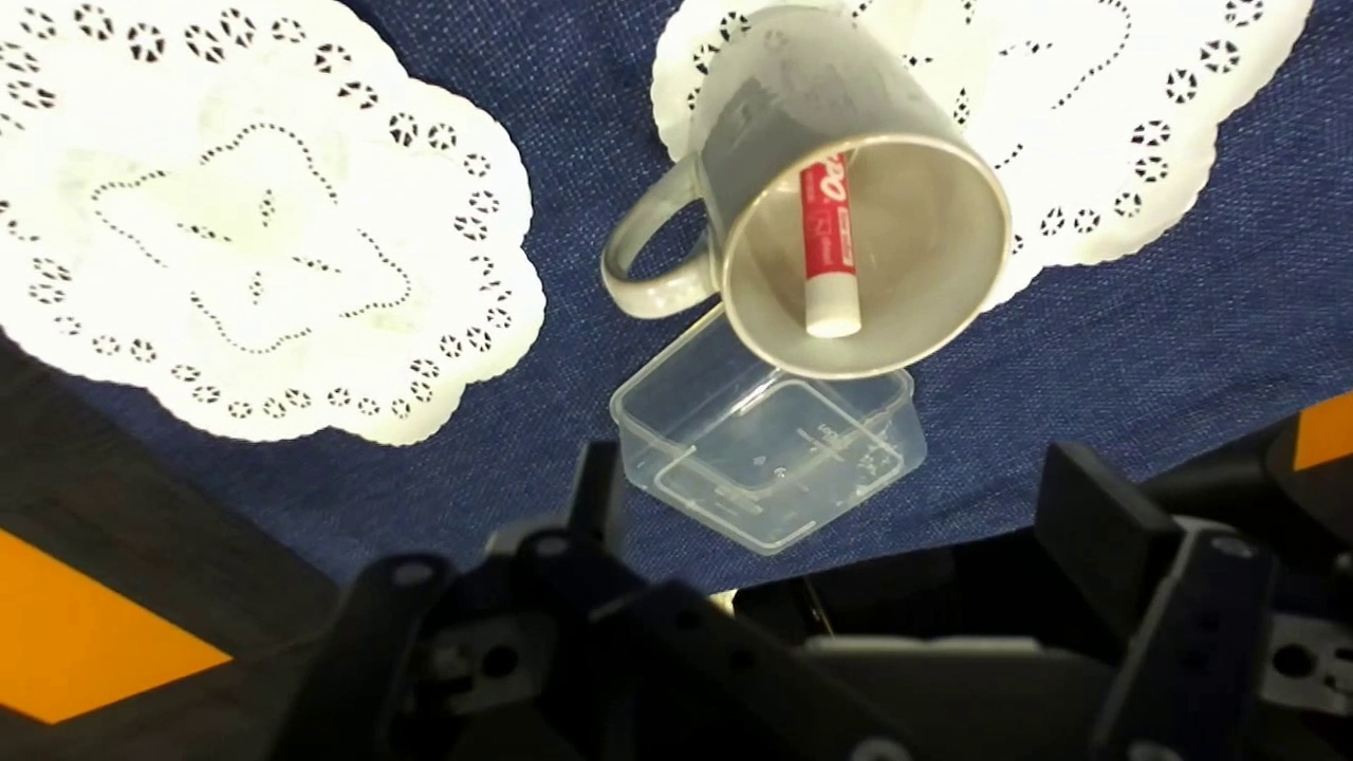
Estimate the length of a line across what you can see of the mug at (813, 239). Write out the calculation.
Physical size ≈ 9.2 cm
Endpoints: (750, 349), (910, 76)
Size in pixels = √((910 − 750)² + (349 − 76)²) = 316 px
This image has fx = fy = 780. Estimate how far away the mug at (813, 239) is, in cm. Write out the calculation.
Distance = focal length × physical size / size in pixels = 780 × 9.2 / 316 = 22.7 cm
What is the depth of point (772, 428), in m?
0.358
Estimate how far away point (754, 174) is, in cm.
21.8
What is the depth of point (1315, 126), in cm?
33.9
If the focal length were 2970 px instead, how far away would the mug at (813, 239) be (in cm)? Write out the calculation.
Distance = focal length × physical size / size in pixels = 2970 × 9.2 / 316 = 86.5 cm
